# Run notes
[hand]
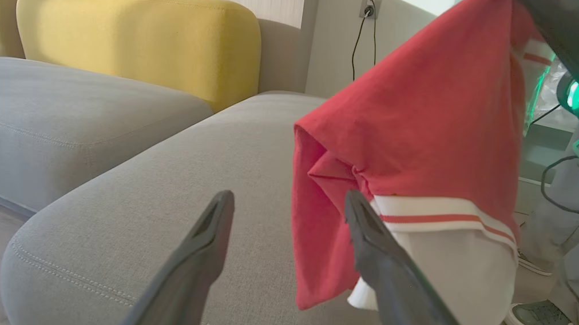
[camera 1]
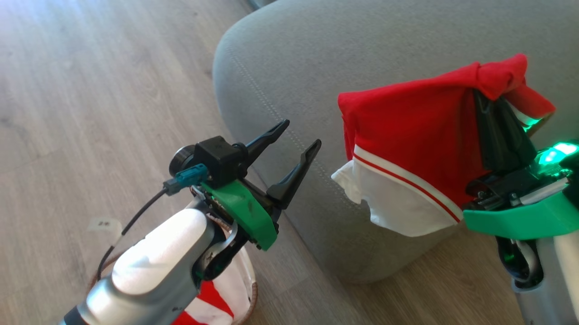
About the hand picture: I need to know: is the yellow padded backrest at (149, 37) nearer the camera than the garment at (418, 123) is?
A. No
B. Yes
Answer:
A
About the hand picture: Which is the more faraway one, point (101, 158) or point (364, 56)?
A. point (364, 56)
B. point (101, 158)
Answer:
A
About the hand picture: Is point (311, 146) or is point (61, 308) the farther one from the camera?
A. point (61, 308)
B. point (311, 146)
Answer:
A
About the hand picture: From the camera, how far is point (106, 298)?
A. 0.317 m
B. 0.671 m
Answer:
A
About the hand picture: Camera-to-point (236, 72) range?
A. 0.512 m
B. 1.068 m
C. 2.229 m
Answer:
B
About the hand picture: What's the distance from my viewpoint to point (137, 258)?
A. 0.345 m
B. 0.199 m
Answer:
A
